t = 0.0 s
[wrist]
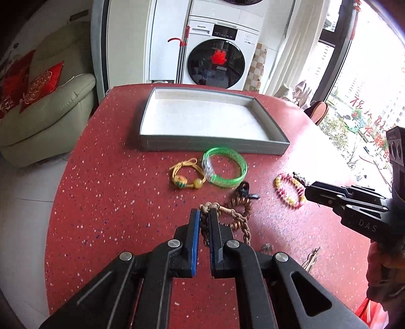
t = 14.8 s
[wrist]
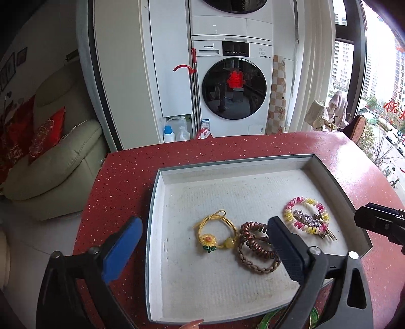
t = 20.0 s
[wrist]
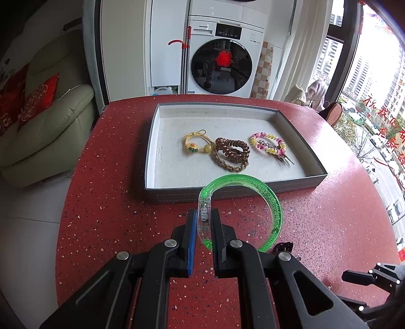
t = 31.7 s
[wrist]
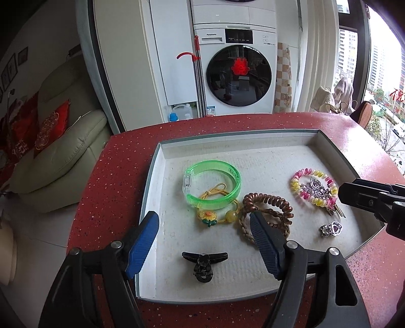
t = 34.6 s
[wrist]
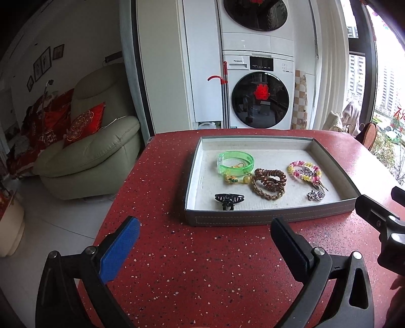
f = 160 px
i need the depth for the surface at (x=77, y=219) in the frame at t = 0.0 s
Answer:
15.9 cm
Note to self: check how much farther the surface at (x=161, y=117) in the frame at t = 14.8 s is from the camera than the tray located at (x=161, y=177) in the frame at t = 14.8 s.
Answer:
82.0 cm
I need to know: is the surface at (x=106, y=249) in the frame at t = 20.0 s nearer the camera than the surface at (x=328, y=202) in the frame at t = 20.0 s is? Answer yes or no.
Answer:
yes
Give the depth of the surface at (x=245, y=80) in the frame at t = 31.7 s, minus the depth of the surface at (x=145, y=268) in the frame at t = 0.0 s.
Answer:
91.6 cm
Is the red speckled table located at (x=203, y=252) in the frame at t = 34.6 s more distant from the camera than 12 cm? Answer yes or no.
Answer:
yes
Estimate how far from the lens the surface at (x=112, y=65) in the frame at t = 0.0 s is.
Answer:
69.6 cm
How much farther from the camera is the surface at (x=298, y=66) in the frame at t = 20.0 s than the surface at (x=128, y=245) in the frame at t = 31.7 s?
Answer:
77.2 cm
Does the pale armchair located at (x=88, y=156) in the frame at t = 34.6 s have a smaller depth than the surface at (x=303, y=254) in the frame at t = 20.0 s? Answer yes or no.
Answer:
no
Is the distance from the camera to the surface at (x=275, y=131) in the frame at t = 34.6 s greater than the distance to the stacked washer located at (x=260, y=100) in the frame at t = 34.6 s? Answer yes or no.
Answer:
no
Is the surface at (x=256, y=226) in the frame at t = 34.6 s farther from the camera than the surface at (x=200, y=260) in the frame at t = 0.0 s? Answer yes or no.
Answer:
yes
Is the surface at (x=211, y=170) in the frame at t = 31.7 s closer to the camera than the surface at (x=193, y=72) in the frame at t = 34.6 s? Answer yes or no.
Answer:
yes
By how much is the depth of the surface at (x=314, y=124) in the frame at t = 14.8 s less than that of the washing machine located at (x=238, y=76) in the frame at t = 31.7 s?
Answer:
25.0 cm
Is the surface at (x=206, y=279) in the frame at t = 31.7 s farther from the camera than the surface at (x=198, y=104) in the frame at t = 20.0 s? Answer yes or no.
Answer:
no
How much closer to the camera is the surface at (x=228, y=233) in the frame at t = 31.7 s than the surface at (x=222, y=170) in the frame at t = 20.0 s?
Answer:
7.9 cm
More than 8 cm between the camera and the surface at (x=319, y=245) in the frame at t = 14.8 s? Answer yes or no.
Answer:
yes
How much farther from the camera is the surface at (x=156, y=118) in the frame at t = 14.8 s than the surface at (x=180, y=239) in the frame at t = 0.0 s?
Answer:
74.7 cm
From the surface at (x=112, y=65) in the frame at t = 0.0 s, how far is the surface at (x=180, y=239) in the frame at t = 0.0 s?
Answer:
111.8 cm
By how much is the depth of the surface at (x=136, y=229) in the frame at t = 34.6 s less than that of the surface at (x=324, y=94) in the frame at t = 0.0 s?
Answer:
77.2 cm
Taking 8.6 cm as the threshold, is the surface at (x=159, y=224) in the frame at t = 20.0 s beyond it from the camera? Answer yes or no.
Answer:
yes
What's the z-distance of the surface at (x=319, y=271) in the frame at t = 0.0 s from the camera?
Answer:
16.1 cm
